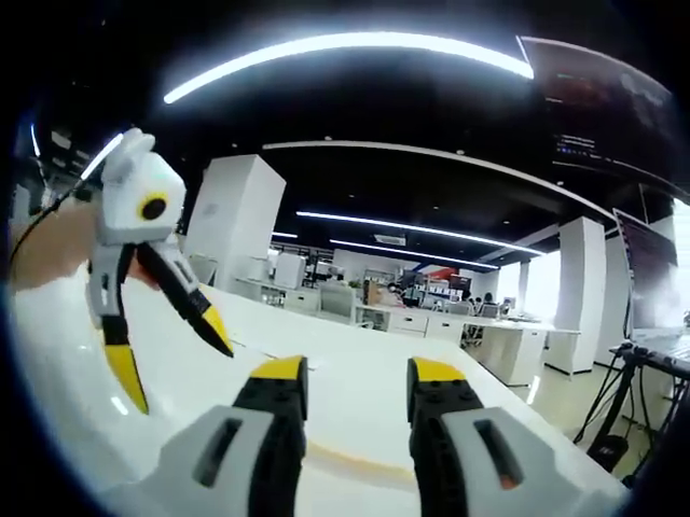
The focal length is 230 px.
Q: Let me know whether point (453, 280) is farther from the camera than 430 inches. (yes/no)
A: No.
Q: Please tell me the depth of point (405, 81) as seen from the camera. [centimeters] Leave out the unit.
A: 165.7
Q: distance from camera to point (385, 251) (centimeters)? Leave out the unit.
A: 495.2
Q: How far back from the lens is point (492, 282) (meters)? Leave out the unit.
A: 4.773
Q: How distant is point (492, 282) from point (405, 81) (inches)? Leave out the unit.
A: 186.8
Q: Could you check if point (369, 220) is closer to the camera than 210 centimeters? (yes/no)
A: No.
